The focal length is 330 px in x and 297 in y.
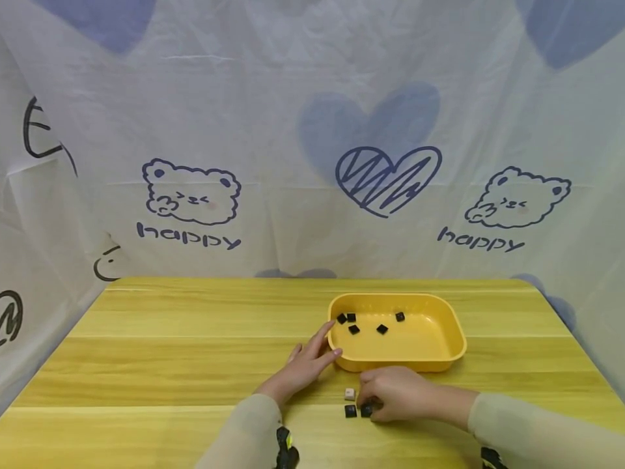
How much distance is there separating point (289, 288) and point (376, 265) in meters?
0.21

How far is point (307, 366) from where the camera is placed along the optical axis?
20.44 inches

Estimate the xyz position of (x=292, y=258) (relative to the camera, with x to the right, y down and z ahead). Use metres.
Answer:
(-0.044, 0.060, 0.752)

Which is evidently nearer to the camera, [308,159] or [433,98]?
[433,98]

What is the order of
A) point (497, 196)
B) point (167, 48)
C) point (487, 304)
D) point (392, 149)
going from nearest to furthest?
point (167, 48) < point (392, 149) < point (497, 196) < point (487, 304)

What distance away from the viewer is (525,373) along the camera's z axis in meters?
0.57

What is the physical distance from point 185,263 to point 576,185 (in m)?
0.83

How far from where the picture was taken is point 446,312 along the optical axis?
24.45 inches

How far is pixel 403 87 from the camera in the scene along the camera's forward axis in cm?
46.9

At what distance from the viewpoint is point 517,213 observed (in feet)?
2.12

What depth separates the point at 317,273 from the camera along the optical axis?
78.7cm

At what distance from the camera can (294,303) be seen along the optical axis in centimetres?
73.4

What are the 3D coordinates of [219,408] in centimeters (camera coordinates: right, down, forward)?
(-14.8, 31.0, 53.7)

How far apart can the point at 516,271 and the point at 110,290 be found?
946 mm

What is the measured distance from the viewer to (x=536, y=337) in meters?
0.63

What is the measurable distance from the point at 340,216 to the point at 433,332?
12.48 inches

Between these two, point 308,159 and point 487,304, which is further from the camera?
point 487,304

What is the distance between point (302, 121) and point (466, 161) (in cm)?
29.9

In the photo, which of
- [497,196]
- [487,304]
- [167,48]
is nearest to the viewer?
[167,48]

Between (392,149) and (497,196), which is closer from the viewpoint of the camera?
(392,149)

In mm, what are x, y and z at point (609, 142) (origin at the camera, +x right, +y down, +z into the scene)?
(498, -171, 513)

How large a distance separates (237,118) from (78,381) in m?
0.55

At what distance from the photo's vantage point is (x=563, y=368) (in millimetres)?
575
